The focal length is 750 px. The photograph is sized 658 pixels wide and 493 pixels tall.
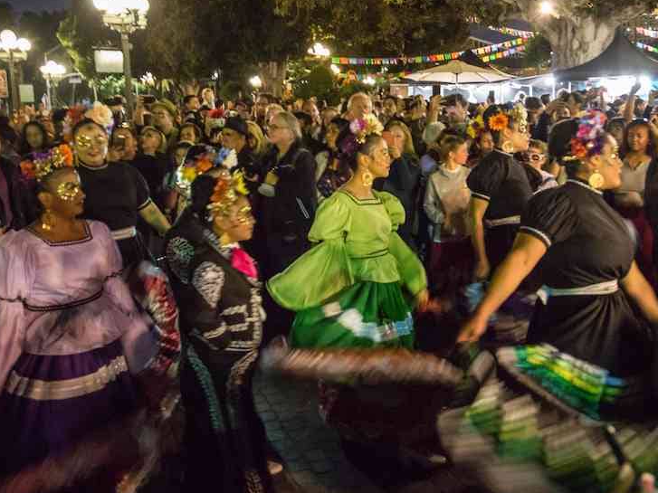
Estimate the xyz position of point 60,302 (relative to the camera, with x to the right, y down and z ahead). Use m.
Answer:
(-1.38, 0.29, 3.91)

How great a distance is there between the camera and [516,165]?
21.5ft

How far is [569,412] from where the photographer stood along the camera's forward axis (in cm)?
345

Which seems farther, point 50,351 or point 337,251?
point 337,251

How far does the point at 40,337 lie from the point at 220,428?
104cm

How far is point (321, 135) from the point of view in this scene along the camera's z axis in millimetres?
10635

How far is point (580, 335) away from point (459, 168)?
152 inches

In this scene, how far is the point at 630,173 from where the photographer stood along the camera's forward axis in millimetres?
6859

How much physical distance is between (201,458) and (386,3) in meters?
22.5

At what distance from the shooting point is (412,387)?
4.98 m

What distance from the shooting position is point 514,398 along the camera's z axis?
346 cm

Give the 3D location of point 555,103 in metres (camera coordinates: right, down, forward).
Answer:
(3.71, -2.34, 12.28)

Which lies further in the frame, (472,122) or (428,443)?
(472,122)

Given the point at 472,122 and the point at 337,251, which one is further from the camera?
the point at 472,122

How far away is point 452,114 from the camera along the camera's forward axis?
12.3m

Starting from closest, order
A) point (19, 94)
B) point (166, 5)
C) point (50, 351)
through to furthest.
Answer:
point (50, 351) → point (19, 94) → point (166, 5)

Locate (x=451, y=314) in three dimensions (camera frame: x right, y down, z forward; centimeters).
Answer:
(109, 61, 673)

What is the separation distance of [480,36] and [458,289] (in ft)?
112

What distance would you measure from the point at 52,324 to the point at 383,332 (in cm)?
208

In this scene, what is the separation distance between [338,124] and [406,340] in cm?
458

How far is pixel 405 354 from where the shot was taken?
4.48m

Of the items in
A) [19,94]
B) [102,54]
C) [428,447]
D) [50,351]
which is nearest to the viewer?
[50,351]

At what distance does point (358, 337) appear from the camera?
4.88 meters
